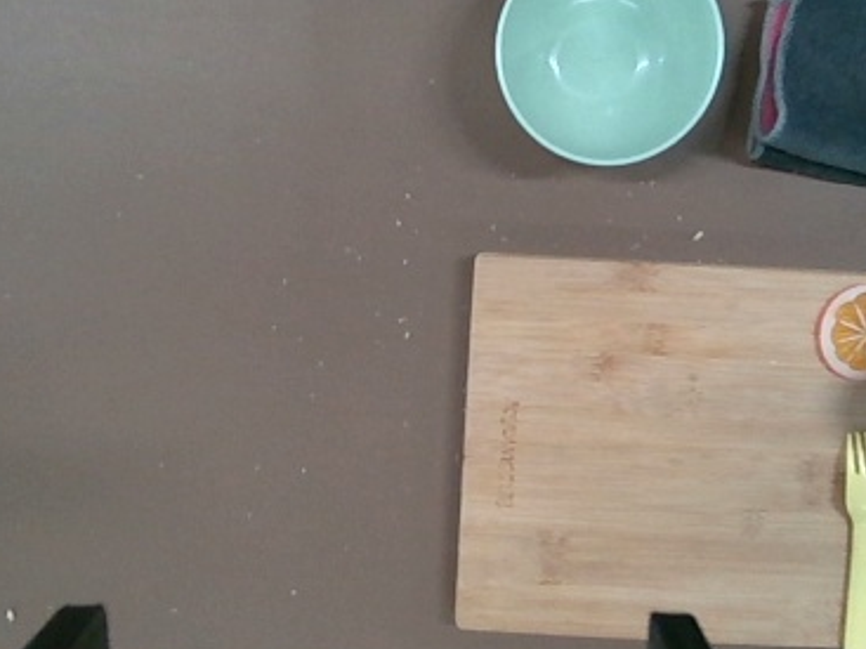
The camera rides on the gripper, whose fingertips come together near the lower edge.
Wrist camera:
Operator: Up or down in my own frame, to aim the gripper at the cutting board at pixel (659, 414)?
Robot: down
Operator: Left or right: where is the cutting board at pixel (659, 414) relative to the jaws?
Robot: right
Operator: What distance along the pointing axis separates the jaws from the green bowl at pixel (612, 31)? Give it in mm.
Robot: 366 mm
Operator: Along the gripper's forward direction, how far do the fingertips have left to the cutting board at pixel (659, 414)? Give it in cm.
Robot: 38.0 cm
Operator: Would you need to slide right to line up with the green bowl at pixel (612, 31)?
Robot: yes
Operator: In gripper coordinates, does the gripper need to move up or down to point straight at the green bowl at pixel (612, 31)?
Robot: up
